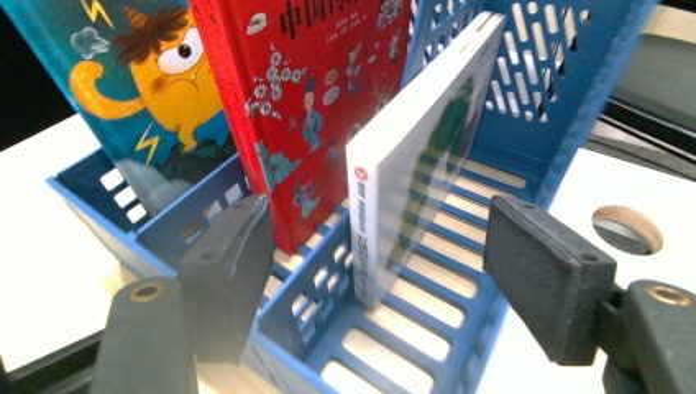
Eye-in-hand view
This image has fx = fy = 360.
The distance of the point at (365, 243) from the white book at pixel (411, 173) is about 4.4 centimetres.
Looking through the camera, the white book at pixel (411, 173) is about 18.4 centimetres away.
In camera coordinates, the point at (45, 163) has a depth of 36.1 centimetres.
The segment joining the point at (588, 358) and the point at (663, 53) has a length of 122.1 centimetres.
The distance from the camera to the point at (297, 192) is 23.8 centimetres.
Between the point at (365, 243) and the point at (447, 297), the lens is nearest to the point at (365, 243).
